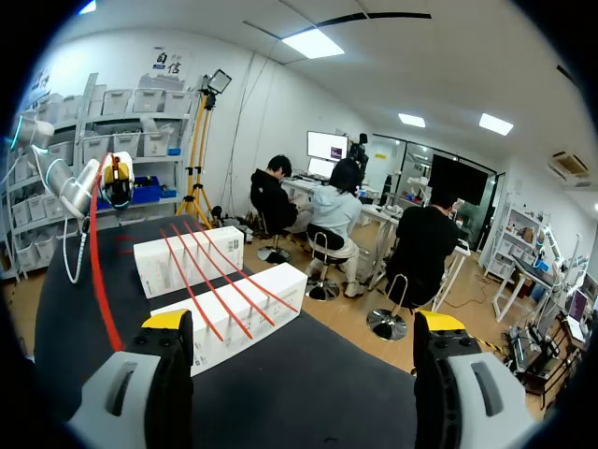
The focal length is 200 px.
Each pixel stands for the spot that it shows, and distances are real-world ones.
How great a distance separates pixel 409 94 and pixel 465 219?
3.581 meters

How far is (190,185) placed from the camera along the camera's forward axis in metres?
1.742

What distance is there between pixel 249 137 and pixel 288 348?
2.856m

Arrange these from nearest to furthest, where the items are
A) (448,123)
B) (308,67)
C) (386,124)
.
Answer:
1. (308,67)
2. (448,123)
3. (386,124)

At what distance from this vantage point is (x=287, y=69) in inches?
98.29

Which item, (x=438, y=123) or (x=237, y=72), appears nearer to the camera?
(x=237, y=72)

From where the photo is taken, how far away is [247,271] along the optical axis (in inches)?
20.60

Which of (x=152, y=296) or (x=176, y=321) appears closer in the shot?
(x=176, y=321)

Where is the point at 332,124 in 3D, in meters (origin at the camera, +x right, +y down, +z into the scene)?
(0.623, -2.292, 3.901)

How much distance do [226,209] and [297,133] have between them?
1831mm

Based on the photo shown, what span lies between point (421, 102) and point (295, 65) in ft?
7.435

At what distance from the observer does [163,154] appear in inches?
54.12

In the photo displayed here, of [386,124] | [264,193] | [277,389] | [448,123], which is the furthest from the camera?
[386,124]

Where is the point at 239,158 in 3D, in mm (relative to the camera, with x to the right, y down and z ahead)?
(-922, -1005, 2599)

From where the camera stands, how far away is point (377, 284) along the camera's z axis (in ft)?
6.543

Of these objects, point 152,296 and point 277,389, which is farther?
point 152,296

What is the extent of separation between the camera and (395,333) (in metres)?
1.309

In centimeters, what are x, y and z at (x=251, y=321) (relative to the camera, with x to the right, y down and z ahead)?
(-8.2, 14.6, 28.0)

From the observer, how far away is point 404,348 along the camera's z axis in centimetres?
116.8

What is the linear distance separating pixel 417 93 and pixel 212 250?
3.524 m

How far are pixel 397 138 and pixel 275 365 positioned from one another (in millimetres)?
6262

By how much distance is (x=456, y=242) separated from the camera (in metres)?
0.990

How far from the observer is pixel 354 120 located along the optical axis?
4511 millimetres
